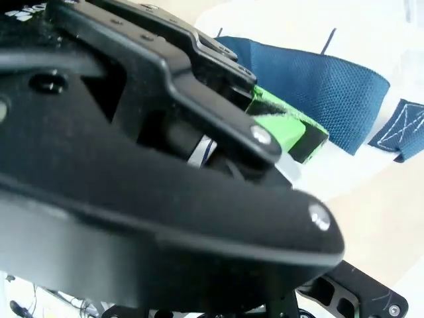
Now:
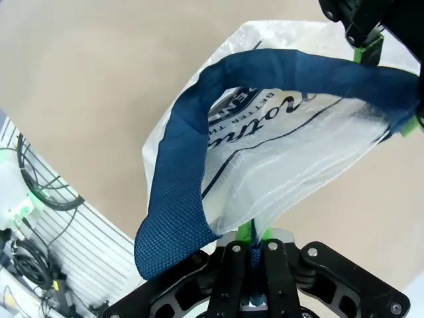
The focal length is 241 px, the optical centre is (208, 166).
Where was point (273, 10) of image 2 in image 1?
out of view
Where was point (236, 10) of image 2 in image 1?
out of view
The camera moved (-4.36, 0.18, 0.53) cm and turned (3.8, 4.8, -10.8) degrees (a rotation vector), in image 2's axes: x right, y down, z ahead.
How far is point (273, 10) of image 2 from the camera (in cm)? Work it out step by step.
Same point in image 1: out of view, so can't triangulate
Depth ≈ 29.9 cm
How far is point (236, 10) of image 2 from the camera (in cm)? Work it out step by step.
Same point in image 1: out of view, so can't triangulate
Depth ≈ 30.1 cm
